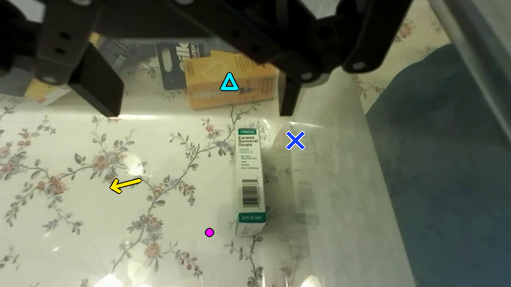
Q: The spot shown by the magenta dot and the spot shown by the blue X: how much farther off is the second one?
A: 56mm.
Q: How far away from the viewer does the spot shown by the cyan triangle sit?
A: 357mm.
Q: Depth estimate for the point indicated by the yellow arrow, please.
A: 325mm.
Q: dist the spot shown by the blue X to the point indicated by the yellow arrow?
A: 217mm.
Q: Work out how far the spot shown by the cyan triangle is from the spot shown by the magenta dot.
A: 176mm.
